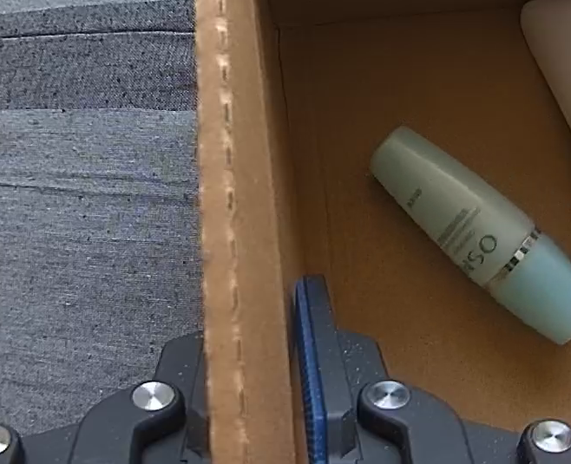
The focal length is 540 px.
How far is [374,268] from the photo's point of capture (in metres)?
0.175

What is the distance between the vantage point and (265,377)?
7.5cm

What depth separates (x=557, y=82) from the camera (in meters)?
0.176

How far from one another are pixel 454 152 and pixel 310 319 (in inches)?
4.07

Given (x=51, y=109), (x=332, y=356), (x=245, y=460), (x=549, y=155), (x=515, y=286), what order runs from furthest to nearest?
(x=51, y=109), (x=549, y=155), (x=515, y=286), (x=332, y=356), (x=245, y=460)

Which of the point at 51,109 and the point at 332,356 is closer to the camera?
the point at 332,356

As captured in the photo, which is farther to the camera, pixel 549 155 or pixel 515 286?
pixel 549 155

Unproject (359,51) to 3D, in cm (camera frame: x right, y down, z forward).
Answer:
(2.9, -6.8, 19.3)

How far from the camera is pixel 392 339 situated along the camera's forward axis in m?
0.169

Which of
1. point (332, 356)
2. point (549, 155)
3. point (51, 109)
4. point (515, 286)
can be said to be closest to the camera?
point (332, 356)

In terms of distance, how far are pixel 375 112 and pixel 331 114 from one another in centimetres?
1.6

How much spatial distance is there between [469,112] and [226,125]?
0.137 meters

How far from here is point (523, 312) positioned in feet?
0.500

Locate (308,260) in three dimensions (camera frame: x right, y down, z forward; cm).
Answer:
(0.8, 1.0, 17.6)

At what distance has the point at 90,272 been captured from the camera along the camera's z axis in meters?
0.181

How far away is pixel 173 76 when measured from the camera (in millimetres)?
199

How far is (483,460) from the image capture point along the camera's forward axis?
0.074 meters

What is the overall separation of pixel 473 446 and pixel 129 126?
0.165m

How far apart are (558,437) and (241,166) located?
2.55 inches

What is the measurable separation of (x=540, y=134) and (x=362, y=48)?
0.248ft

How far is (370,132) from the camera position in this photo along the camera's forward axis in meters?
0.186

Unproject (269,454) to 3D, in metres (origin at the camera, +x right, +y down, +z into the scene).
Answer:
(-0.002, 0.032, 0.072)

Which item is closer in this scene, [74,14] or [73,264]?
[73,264]
